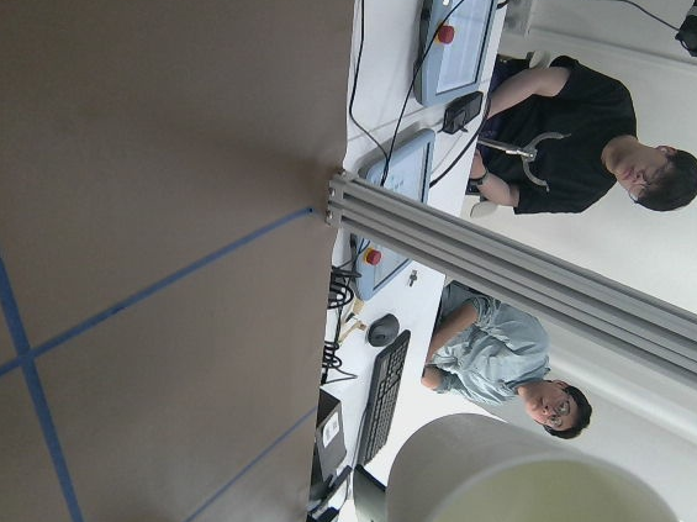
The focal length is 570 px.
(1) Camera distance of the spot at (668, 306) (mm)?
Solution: Roughly 521 millimeters from the viewpoint.
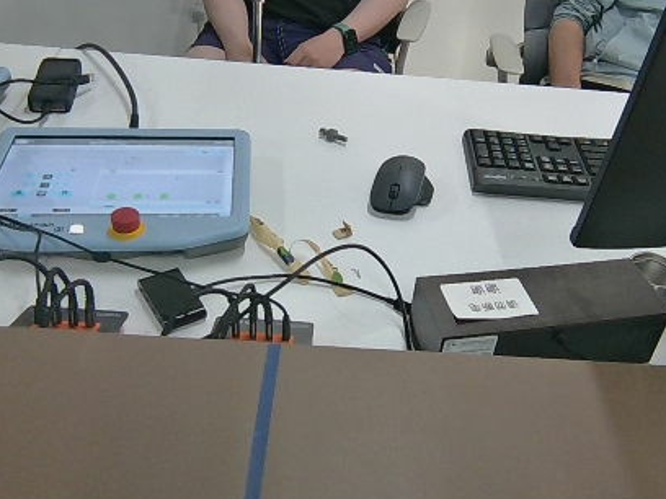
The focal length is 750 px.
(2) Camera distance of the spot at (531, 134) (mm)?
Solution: Roughly 1028 millimeters from the viewpoint.
